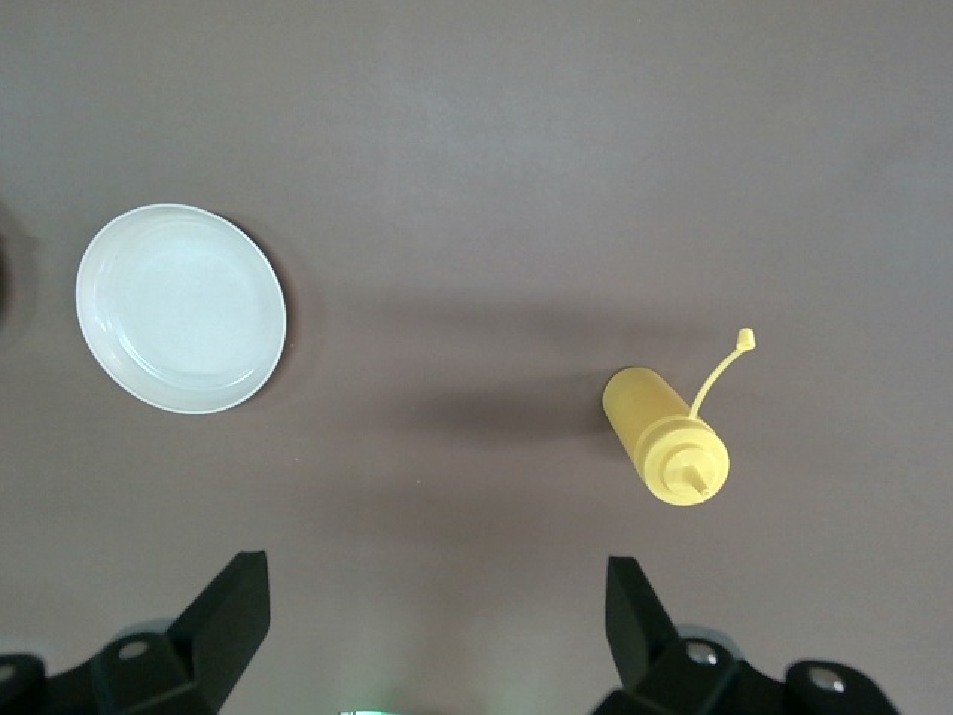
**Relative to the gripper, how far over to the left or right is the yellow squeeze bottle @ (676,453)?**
right: 123 millimeters

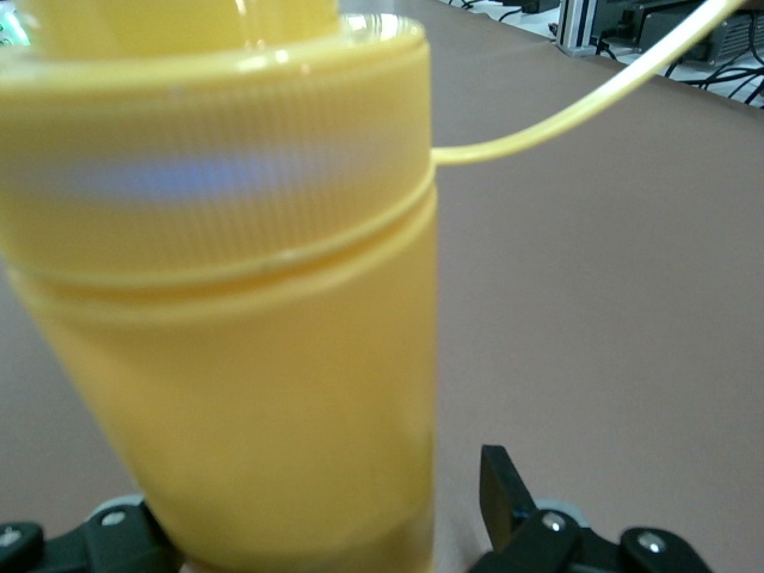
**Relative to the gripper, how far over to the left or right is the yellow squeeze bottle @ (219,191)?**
left: 18 millimeters

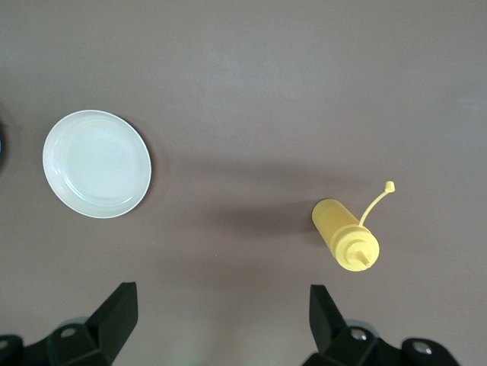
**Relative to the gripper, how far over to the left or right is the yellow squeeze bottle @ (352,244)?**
right: 131 millimeters

